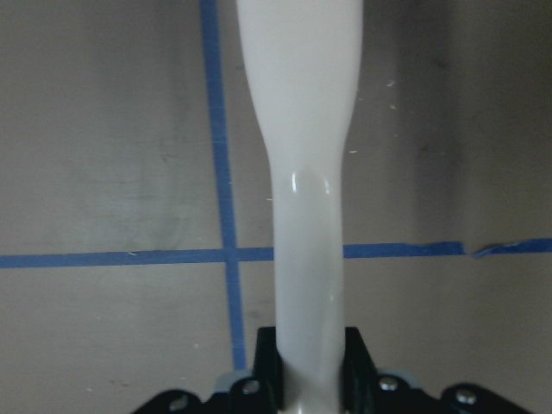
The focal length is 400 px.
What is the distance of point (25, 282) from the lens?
0.944 ft

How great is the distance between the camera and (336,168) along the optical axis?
128 mm

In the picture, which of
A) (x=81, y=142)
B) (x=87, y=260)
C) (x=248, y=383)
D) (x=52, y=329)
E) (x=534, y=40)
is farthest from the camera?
(x=52, y=329)

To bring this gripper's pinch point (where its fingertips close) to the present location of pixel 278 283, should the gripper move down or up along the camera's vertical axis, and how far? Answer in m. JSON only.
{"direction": "up", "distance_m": 0.033}

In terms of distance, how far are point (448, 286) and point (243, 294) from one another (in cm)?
13.9

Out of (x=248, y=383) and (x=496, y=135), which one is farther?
(x=496, y=135)

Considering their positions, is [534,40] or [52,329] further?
[52,329]

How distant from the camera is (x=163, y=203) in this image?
262 millimetres

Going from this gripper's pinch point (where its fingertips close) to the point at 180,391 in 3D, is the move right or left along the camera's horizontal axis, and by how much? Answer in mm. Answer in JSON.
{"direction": "left", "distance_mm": 39}

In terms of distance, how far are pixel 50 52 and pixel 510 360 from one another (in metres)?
0.36

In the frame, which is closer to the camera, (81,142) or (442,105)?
(442,105)

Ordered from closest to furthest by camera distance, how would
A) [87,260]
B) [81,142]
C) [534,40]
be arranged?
[534,40] → [81,142] → [87,260]

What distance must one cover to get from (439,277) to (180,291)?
0.18 m

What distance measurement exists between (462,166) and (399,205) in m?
0.04

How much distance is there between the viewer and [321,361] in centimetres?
12.7

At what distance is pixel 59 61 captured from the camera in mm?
237

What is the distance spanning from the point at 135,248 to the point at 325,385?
186 millimetres

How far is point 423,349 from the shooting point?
28.6 centimetres

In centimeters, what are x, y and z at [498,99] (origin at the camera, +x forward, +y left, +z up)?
(22.9, -12.7, 6.2)

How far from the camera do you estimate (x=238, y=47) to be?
22.8 centimetres

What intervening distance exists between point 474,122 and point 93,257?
10.28 inches

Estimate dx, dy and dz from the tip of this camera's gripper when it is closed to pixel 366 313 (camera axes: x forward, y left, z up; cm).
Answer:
(11.9, -5.0, -1.6)

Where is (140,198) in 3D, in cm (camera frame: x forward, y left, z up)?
(26.2, 9.0, 0.6)

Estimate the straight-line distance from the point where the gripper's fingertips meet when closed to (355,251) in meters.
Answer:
0.12

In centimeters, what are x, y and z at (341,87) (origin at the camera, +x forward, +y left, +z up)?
(12.4, -2.0, 3.7)

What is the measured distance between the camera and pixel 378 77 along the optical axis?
0.23m

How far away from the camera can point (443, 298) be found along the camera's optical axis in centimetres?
27.2
